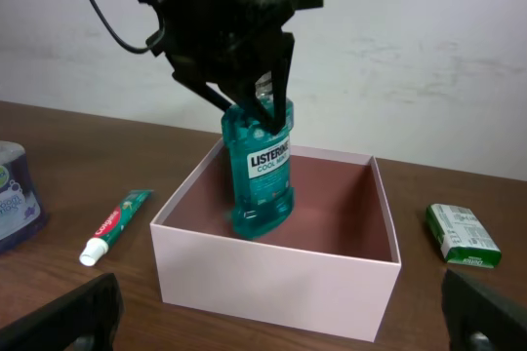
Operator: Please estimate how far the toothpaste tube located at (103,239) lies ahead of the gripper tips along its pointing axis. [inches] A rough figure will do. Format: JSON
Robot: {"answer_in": 8}
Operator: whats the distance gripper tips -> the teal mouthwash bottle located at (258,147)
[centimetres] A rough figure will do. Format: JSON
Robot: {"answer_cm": 19}
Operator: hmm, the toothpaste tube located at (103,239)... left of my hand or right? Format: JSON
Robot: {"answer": "left"}
